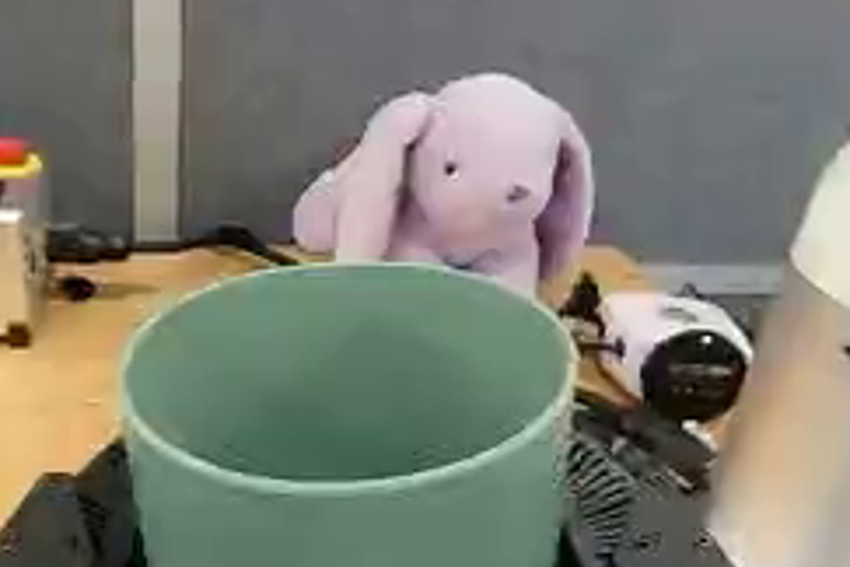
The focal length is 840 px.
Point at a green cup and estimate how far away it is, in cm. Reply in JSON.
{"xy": [348, 432], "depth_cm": 17.2}
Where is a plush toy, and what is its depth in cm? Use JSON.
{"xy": [473, 176], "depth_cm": 60.3}
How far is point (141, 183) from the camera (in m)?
0.796
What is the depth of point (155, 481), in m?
0.115
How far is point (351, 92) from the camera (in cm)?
79.6
